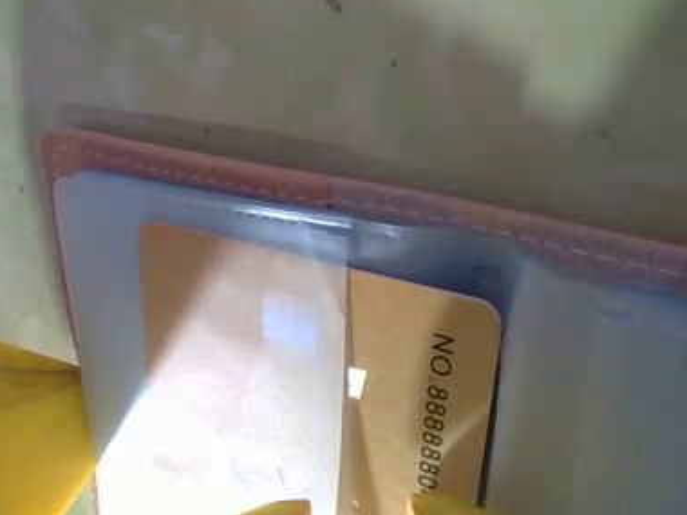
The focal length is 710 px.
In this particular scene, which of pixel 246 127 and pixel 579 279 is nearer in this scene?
pixel 579 279

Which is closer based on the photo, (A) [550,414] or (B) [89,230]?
(A) [550,414]

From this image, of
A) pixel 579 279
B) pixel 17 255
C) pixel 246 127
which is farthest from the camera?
pixel 17 255

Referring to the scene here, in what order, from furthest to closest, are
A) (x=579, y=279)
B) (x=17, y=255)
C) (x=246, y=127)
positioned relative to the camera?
(x=17, y=255)
(x=246, y=127)
(x=579, y=279)

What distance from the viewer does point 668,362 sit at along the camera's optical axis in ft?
0.24

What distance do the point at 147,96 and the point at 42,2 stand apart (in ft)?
0.09

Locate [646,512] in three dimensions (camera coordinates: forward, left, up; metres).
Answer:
(0.080, -0.035, -0.029)

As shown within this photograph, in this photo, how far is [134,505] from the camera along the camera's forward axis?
0.13 meters

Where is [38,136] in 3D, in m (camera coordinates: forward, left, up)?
(0.126, 0.055, 0.022)

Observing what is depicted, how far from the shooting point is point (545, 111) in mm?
76

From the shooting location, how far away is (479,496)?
0.09 meters

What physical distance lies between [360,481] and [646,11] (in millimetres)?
70

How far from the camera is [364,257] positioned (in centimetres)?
9.0

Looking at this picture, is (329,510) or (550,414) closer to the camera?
(550,414)

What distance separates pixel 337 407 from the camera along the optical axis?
98 millimetres

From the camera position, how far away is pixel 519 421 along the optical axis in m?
0.09

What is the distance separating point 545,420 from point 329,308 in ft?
0.10

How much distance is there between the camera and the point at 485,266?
0.08 m

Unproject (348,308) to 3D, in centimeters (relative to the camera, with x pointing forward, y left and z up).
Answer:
(9.3, -0.1, -0.7)

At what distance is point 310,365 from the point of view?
9.9 centimetres

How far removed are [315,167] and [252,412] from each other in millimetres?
39

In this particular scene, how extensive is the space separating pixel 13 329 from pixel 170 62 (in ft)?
0.26
